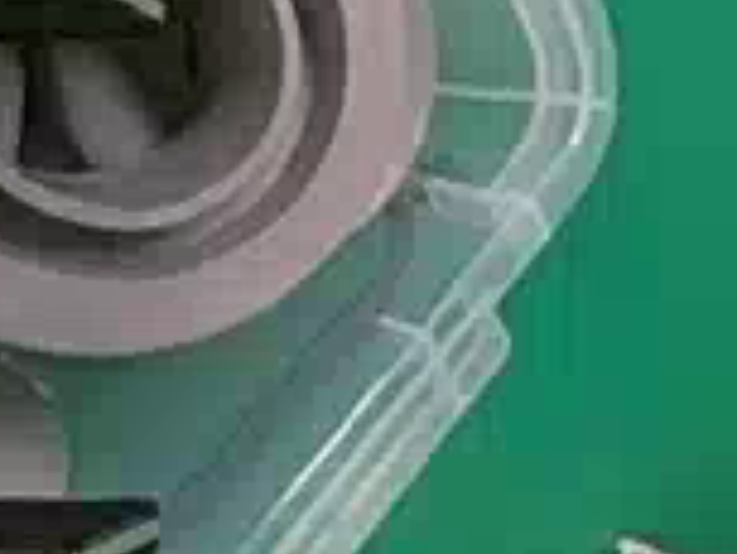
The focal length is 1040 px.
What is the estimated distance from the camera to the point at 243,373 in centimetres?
29.7

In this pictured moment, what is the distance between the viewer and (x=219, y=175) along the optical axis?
8.58 inches

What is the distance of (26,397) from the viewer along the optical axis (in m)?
0.238

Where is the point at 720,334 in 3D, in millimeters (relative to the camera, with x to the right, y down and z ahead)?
(199, 33, 569)

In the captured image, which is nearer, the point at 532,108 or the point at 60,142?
the point at 60,142

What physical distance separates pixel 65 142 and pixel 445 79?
4.18 inches

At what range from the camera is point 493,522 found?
0.476 m

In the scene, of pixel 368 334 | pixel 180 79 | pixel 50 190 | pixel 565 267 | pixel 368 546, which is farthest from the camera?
pixel 565 267

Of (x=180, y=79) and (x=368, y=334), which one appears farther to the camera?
(x=368, y=334)

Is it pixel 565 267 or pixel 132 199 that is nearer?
pixel 132 199

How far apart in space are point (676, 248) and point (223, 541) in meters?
0.364

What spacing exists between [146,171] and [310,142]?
0.108 ft

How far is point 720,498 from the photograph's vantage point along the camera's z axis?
594mm

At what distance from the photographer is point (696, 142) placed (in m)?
0.528

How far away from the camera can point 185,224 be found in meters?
0.219

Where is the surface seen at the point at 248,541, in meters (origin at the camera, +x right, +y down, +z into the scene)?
(-0.023, 0.054, 0.222)

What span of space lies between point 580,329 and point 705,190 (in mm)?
117

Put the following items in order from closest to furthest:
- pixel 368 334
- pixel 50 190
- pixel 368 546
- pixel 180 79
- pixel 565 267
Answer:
pixel 50 190 → pixel 180 79 → pixel 368 334 → pixel 368 546 → pixel 565 267

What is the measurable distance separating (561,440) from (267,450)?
0.909ft

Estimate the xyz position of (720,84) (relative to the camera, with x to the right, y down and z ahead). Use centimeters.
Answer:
(18.6, -10.4, 53.2)

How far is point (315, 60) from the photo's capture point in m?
0.227

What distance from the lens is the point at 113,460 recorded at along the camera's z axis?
0.931 ft

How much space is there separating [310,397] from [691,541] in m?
0.403
